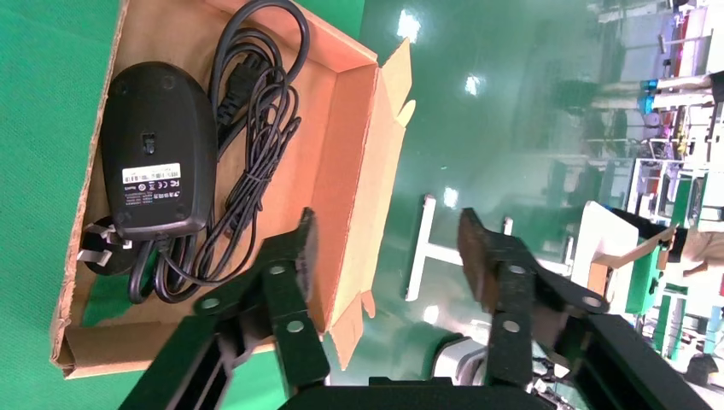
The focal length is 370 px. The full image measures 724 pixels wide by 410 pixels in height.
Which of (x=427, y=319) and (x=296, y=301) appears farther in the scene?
(x=427, y=319)

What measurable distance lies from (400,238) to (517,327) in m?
1.61

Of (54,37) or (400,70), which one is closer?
(54,37)

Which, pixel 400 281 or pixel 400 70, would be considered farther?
pixel 400 281

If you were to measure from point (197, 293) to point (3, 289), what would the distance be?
10.5 centimetres

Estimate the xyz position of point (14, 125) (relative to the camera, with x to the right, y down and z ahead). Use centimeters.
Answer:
(-18.5, -4.5, 19.6)

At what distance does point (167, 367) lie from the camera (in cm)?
8.0

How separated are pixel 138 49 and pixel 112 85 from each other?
4.4 cm

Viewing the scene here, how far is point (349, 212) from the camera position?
1.047 feet

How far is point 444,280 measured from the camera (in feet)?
6.68

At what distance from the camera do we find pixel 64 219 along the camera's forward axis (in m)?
0.22

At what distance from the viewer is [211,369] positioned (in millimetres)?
88

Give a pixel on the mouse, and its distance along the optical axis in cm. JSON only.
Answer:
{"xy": [155, 161], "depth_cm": 19.9}

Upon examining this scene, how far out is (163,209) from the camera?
198mm

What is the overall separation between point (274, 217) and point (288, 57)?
132mm

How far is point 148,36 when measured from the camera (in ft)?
0.76

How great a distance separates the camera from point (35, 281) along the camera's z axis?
0.692 feet

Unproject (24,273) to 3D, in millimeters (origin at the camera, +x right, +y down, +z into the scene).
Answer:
(-191, 36, 207)

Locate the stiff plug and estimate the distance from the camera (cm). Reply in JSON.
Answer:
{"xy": [102, 242], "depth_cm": 21.0}

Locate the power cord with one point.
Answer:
[248, 145]
